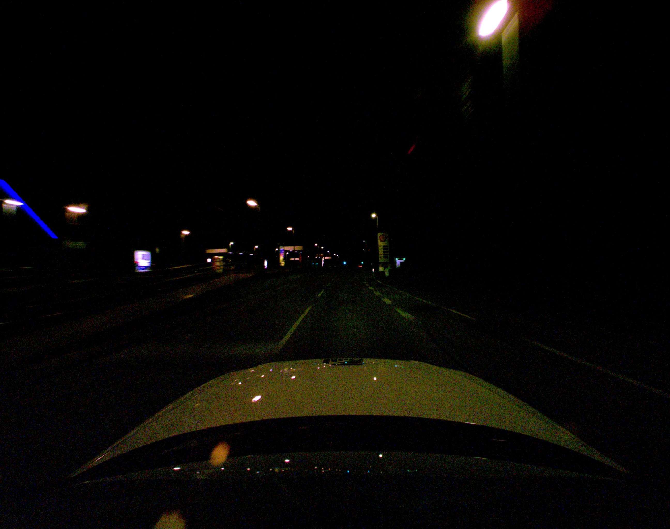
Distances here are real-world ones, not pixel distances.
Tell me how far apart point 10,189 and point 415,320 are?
45.4m

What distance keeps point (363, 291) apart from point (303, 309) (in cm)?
602

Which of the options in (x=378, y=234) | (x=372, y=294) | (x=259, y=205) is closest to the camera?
(x=372, y=294)

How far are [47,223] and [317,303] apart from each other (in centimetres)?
5072

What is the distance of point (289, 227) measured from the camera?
24.6 meters

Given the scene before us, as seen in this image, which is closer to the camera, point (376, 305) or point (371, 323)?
point (371, 323)

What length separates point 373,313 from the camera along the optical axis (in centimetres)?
743

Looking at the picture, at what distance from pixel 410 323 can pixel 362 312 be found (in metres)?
1.94

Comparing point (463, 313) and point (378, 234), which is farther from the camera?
point (378, 234)

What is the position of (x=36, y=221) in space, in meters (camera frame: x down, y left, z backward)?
(-4.93, 36.79, -30.41)

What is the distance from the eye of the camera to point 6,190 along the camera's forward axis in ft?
91.3

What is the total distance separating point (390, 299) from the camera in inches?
412

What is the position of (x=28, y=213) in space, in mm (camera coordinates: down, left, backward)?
(-5776, 36886, -29662)

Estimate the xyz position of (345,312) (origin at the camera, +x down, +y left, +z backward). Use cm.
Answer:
(151, -18, -769)

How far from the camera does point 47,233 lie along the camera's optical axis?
103ft

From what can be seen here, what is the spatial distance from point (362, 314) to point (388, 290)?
23.1 feet

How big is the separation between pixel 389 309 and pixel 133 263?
50.3 meters

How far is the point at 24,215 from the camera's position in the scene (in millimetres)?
29283

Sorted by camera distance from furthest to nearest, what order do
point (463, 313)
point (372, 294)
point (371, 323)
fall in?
point (372, 294) > point (463, 313) > point (371, 323)

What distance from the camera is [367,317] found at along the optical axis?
6973 millimetres

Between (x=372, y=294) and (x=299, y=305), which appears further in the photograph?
(x=372, y=294)

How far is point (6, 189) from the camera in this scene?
27.8 metres

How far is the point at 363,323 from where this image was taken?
249 inches
